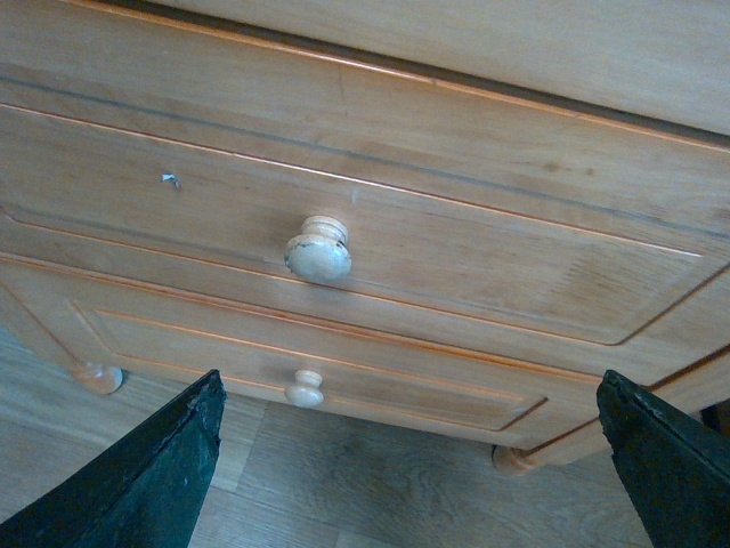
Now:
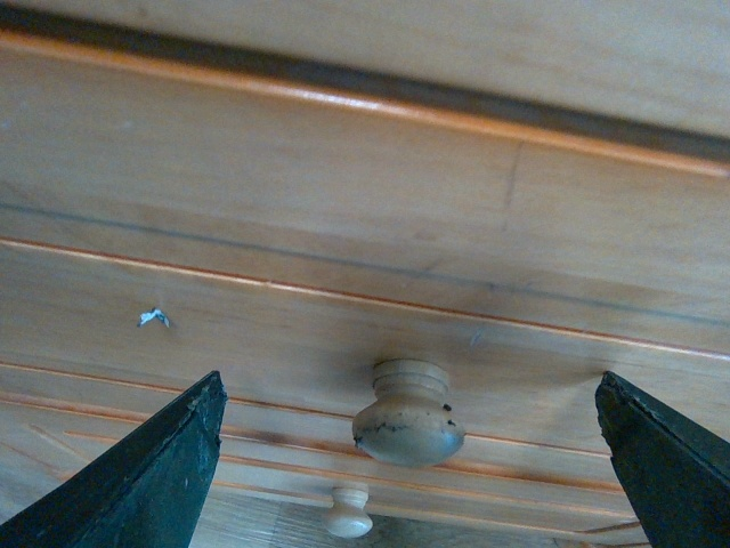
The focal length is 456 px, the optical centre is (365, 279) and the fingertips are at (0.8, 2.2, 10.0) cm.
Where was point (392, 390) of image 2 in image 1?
[309, 231]
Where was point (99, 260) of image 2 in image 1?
[142, 138]
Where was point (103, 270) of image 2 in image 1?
[143, 144]
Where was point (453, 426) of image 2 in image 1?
[342, 248]
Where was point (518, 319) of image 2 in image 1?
[374, 180]
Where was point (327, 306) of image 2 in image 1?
[269, 171]
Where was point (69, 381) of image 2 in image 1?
[108, 249]
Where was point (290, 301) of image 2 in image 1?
[248, 167]
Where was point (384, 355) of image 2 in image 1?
[306, 212]
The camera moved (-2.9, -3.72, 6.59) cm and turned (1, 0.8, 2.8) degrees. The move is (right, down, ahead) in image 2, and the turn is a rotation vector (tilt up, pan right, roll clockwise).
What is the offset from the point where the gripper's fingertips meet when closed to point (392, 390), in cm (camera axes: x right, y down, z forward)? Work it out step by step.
In image 1: (309, 231)
Lens distortion: small
Corrected for the turn = (309, 231) rotated by (-1, -0.8, -2.8) degrees = (301, 242)
Parallax in y = 242 - 390 = -148 px
Pixels from centre = 242 - 279 = -37 px
Depth = (focal length * move down - pixels from centre * move ahead) / parallax = (456 * (-3.72) - (-37) * 6.59) / (-148) = (-1696.32 - (-243.83)) / (-148) = -1452.49 / (-148) = 9.8 cm
Right of the camera = (x - centre x) * depth / focal length = (392 - 365) * 9.8 / 456 = 0.6 cm
Down from the camera = (y - centre y) * depth / focal length = (390 - 279) * 9.8 / 456 = 2.4 cm
From the fingertips = (right, down, depth) - fingertips = (0.6, 2.4, 9.8) - (0.8, 2.2, 10.0) = (-0.2, 0.2, -0.2) cm
If I closed now, would that point be between the fingertips? yes
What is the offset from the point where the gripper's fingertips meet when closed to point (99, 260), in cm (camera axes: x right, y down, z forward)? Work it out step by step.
In image 1: (142, 138)
Lens distortion: small
Corrected for the turn = (142, 138) rotated by (-1, -0.8, -2.8) degrees = (129, 157)
Parallax in y = 157 - 260 = -103 px
Pixels from centre = 157 - 279 = -122 px
Depth = (focal length * move down - pixels from centre * move ahead) / parallax = (456 * (-3.72) - (-122) * 6.59) / (-103) = (-1696.32 - (-803.98)) / (-103) = -892.34 / (-103) = 8.7 cm
Right of the camera = (x - centre x) * depth / focal length = (99 - 365) * 8.7 / 456 = -5.1 cm
Down from the camera = (y - centre y) * depth / focal length = (260 - 279) * 8.7 / 456 = -0.4 cm
From the fingertips = (right, down, depth) - fingertips = (-5.1, -0.4, 8.7) - (0.8, 2.2, 10.0) = (-5.9, -2.6, -1.3) cm
If I closed now, would that point be between the fingertips? no
